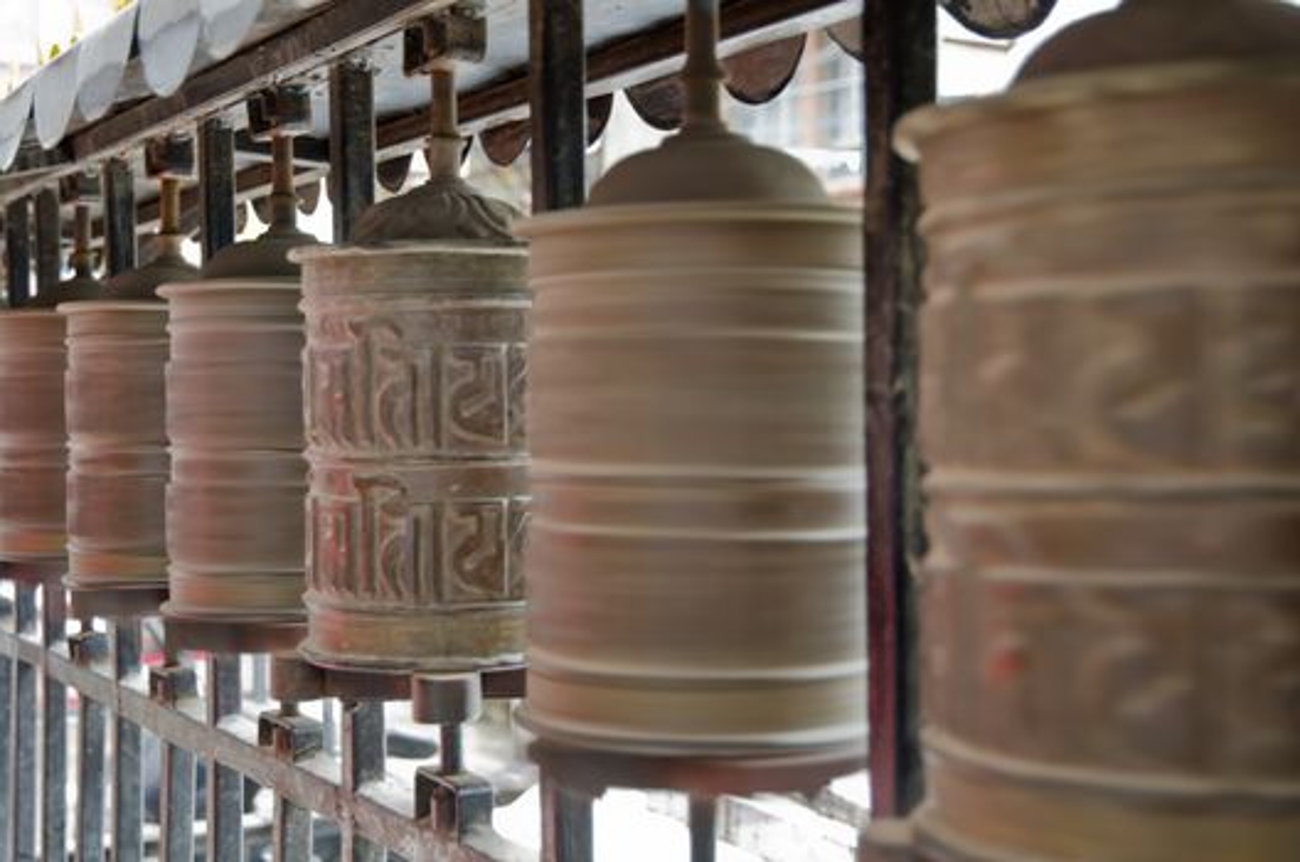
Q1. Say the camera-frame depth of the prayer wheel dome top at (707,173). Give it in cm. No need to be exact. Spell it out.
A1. one hundred forty-one centimetres

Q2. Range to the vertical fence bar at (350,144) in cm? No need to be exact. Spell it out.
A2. two hundred six centimetres

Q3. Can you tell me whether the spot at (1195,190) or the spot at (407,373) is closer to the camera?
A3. the spot at (1195,190)

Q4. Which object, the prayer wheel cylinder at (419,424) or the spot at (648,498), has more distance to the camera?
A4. the prayer wheel cylinder at (419,424)

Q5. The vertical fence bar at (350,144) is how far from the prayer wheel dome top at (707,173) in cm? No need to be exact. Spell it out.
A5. seventy centimetres

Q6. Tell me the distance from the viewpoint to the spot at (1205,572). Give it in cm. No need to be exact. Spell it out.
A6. one hundred sixteen centimetres

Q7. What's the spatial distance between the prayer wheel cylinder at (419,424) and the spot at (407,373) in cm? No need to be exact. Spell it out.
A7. three centimetres

